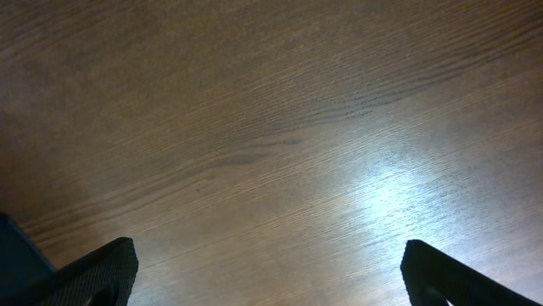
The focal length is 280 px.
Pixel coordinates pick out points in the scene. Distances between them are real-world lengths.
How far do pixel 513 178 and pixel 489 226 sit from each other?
63 mm

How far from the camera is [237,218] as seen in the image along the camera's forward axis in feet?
0.996

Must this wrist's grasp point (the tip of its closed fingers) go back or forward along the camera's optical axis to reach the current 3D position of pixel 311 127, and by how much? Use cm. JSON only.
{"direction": "forward", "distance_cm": 18.1}

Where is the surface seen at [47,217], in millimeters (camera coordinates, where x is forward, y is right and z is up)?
(291, -237, -69)

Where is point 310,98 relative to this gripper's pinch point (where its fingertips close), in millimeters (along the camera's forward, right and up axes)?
(173, 41, 87)

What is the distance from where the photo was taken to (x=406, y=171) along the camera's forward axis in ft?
0.973

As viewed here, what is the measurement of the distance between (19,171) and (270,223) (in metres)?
0.262

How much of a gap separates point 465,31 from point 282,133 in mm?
197

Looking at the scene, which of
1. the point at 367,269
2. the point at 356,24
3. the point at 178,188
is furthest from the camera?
the point at 367,269

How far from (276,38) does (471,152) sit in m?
0.240

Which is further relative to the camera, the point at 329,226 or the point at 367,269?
the point at 367,269

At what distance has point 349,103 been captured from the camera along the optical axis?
0.271m

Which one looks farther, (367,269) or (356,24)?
(367,269)

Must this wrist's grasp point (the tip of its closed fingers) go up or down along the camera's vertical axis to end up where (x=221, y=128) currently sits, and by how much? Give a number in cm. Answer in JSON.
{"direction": "up", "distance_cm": 5.8}

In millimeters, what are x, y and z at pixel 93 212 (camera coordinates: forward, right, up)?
(292, -187, -64)

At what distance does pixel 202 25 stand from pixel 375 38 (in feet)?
0.519

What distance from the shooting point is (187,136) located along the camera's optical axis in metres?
0.273

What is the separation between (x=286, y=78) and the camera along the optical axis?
0.260 m

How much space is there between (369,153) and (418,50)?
0.108 m

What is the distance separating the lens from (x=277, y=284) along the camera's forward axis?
33.4 centimetres

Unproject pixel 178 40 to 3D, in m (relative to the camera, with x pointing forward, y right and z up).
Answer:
(0.245, -0.081, 0.100)

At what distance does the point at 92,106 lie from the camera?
25.9 cm

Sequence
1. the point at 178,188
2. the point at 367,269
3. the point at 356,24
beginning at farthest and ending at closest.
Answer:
1. the point at 367,269
2. the point at 178,188
3. the point at 356,24

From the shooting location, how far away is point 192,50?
0.248 m

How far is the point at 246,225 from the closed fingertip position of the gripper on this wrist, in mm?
219

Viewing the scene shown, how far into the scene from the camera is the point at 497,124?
28.5cm

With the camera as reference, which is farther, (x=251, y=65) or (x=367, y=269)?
(x=367, y=269)
